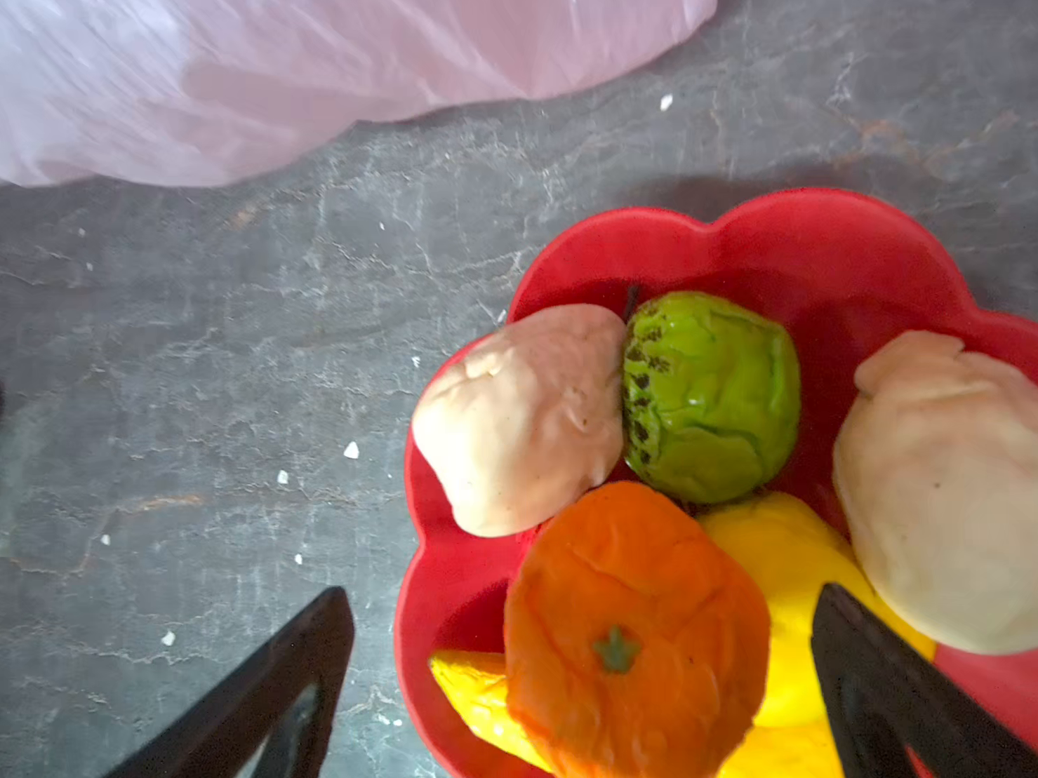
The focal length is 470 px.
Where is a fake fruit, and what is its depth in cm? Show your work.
Location: (711, 400)
Edge pixels: (711, 295), (711, 504)
Apparent size = 504 - 295 = 209 px
Real size ~ 6.7 cm
Depth = focal length * real size / apparent size = 470 * 6.7 / 209 = 15.1 cm
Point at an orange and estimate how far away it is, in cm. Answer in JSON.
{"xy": [637, 668], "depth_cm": 10.5}
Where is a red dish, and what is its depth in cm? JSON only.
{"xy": [820, 231], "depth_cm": 17.2}
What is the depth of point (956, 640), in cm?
12.7
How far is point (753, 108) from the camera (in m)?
0.228
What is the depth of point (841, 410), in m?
0.195
